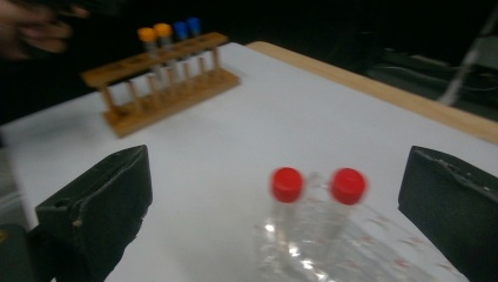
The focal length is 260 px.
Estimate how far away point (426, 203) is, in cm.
7.5
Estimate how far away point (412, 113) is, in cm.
41.1
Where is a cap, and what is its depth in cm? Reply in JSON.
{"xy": [348, 183], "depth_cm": 14.9}
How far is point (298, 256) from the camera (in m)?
0.176
